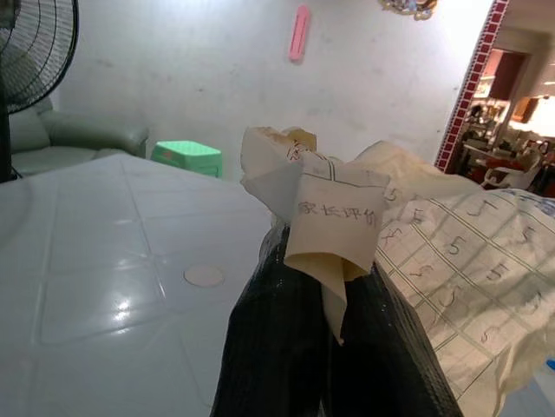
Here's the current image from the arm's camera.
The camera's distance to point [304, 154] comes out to 8 cm.
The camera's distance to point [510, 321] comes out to 10 cm.
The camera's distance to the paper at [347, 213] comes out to 7 cm.
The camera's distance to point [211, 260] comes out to 46 cm.
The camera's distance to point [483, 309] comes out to 10 cm.
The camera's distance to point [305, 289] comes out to 6 cm.
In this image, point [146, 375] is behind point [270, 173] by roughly 19 cm.
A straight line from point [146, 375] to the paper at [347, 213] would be 27 cm long.
